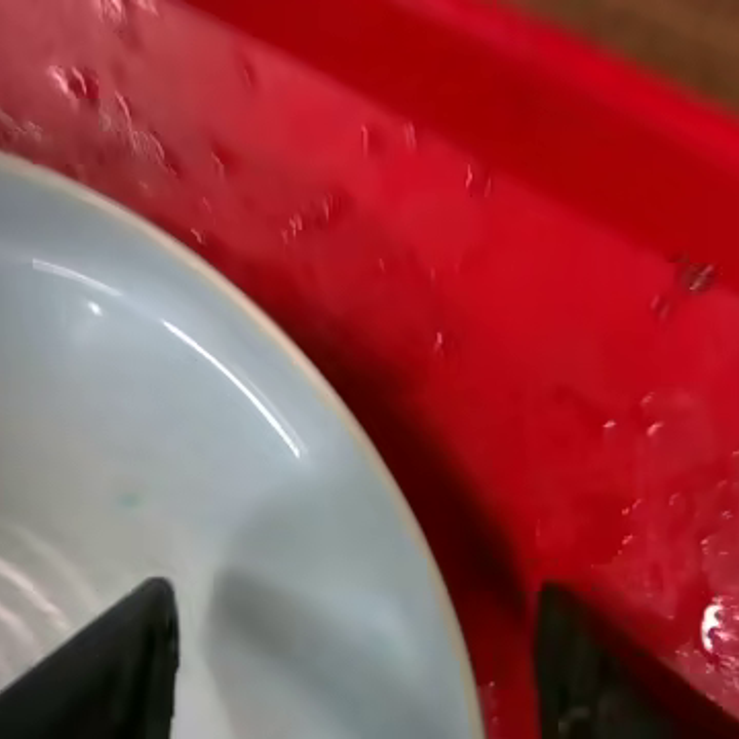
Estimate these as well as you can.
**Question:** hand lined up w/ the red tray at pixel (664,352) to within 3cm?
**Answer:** No.

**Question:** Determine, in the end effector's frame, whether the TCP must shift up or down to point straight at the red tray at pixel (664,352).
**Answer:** Up.

